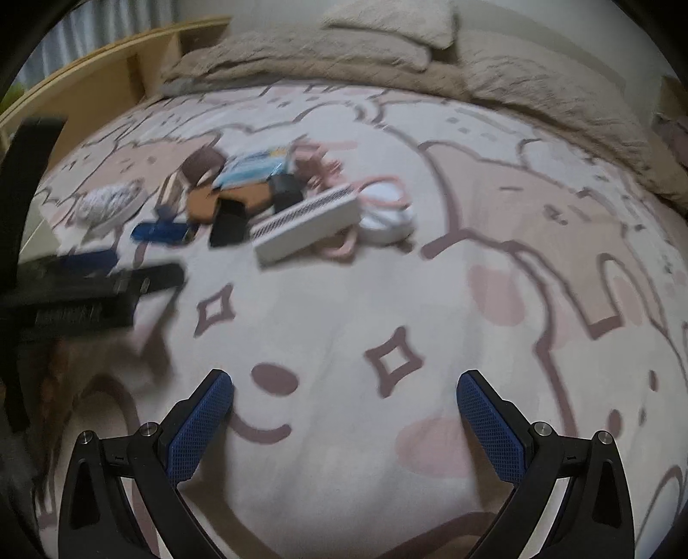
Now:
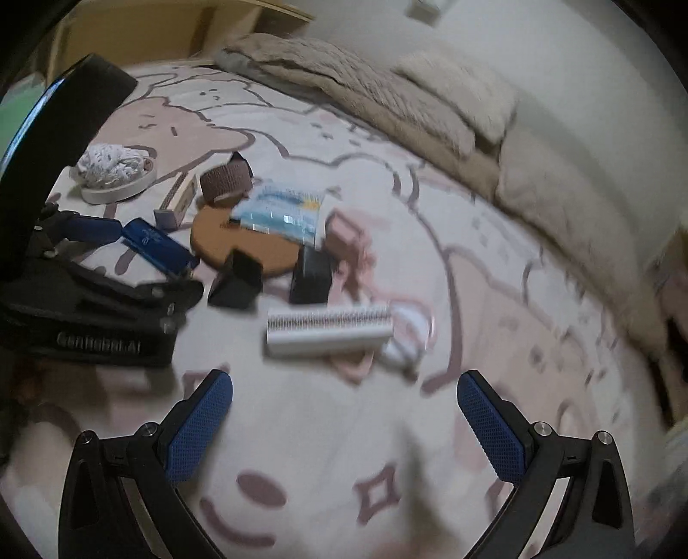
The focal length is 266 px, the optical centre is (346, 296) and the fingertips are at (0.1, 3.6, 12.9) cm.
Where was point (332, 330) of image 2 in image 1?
[302, 217]
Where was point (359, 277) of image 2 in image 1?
[329, 181]
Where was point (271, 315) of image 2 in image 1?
[254, 230]
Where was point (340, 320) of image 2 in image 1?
[307, 209]
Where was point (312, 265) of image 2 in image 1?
[281, 186]
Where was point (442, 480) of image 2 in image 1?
[471, 339]
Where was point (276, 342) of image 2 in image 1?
[259, 245]
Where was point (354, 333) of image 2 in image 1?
[321, 213]
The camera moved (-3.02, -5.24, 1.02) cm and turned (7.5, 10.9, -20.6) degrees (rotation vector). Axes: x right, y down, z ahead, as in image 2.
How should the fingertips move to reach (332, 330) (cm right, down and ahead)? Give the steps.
Same point in image 1: (302, 217)
Lens distortion: small
With the camera's turn undone = (302, 217) rotated by (-7.5, -10.9, 20.6) degrees = (277, 231)
Disparity in y = 231 - 330 = -99 px
Pixels from centre = 231 - 296 = -65 px
Depth = (focal length · move down - pixels from centre · move ahead) / disparity = (266 · (-5.24) - (-65) · 1.02) / (-99) = (-1393.84 - (-66.3)) / (-99) = -1327.54 / (-99) = 13.4 cm
Right of the camera = (x - centre x) · depth / focal length = (332 - 346) · 13.4 / 266 = -0.7 cm
Down from the camera = (y - centre y) · depth / focal length = (330 - 296) · 13.4 / 266 = 1.7 cm
Offset = (right, down, depth) - fingertips = (-0.7, 1.7, 13.4) - (0.1, 3.6, 12.9) = (-0.8, -1.9, 0.5) cm
Would the fingertips close on that exact spot? maybe
